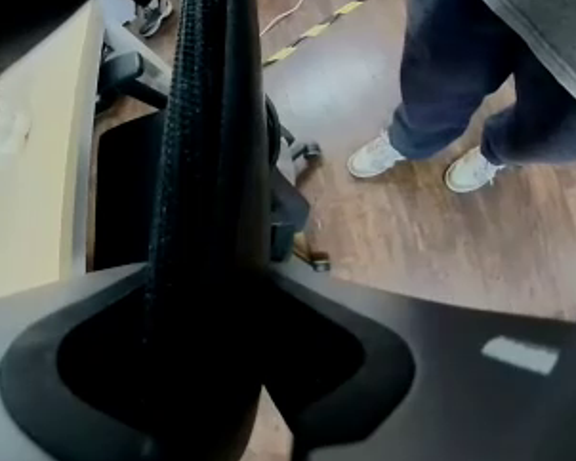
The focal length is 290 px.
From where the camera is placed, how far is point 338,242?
933 millimetres

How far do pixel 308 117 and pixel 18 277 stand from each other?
0.947 meters

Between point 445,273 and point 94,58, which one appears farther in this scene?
point 445,273

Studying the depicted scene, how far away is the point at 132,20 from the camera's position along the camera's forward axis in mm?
1259

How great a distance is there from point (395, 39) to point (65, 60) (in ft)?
3.462

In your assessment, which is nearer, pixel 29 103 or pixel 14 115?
pixel 14 115

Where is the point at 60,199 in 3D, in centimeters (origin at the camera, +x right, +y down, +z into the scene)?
(-33.8, -2.6, 35.1)

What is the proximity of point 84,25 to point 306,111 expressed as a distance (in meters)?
0.768

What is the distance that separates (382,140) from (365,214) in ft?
0.739

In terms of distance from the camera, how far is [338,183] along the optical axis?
942mm

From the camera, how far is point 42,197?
366 mm

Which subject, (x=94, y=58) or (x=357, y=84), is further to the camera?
(x=357, y=84)

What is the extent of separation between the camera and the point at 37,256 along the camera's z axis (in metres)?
0.358

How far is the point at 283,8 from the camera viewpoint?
1.024m

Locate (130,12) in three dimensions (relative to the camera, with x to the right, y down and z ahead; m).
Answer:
(-0.918, -1.315, 1.228)

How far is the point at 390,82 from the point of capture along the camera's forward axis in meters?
0.904

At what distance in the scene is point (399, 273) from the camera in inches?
34.65

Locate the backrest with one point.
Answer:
(126, 191)
